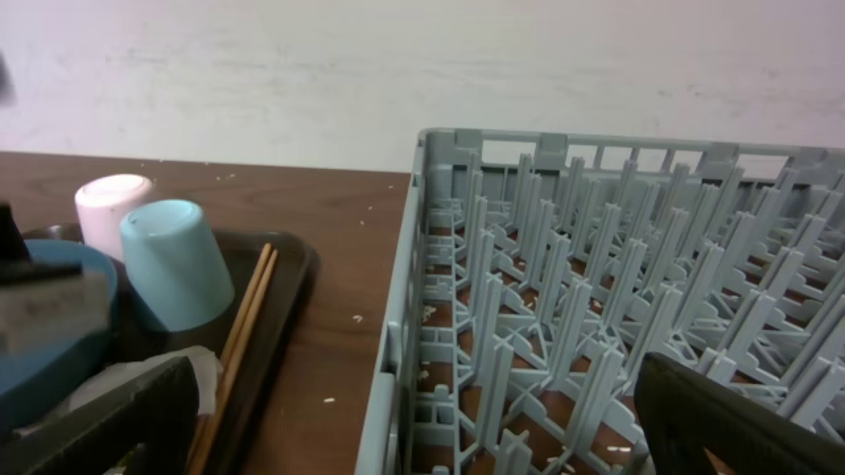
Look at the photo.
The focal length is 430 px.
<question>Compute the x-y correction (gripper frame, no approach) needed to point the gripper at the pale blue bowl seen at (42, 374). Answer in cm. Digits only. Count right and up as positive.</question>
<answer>-20.6, -9.4</answer>
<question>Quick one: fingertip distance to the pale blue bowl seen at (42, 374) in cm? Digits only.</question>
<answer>25.0</answer>
